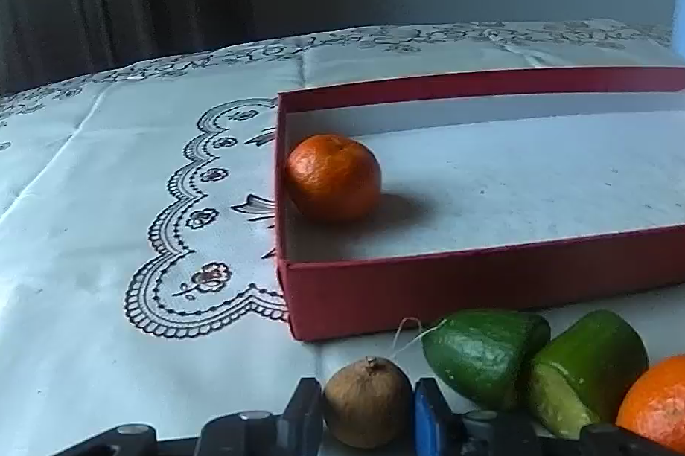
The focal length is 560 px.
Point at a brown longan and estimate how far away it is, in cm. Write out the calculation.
Pixel: (368, 402)
Opposite edges: (368, 356), (368, 450)
Span in pixels = 450 - 356 = 94 px
Real span ~ 2.6 cm
Distance = focal length * real span / span in pixels = 560 * 2.6 / 94 = 15.5 cm
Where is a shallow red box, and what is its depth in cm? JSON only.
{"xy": [534, 280], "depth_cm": 19.1}
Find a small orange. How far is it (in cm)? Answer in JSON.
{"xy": [332, 176], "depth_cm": 24.0}
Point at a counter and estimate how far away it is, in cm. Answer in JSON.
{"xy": [13, 245], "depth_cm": 27.1}
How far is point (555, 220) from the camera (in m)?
0.254
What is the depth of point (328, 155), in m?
0.243
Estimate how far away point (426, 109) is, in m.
0.344
